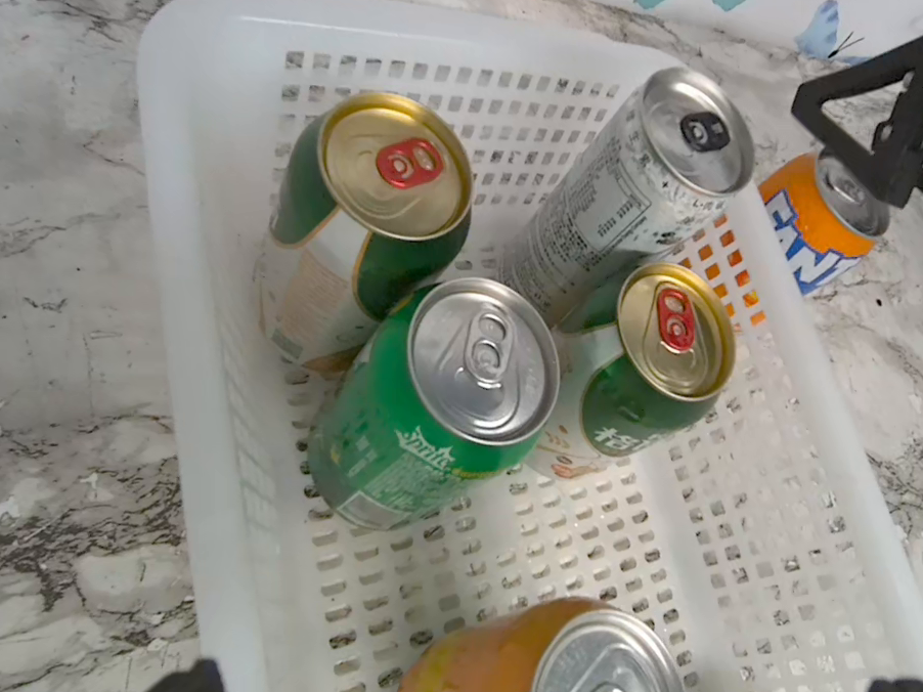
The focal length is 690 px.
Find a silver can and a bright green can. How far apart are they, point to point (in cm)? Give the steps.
Silver can: at (664, 167), depth ≈ 25.1 cm
Bright green can: at (439, 411), depth ≈ 20.7 cm
Offset in the image plane ≈ 10.8 cm
Depth offset = 25.1 - 20.7 = 4.4 cm
Straight-line distance = √(offset in the image plane² + depth offset²) = √(10.8² + 4.4²) = 11.7 cm
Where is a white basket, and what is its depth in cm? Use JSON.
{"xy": [732, 533], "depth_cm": 34.4}
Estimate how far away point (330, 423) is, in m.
0.257
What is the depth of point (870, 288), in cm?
54.0
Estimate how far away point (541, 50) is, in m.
0.315
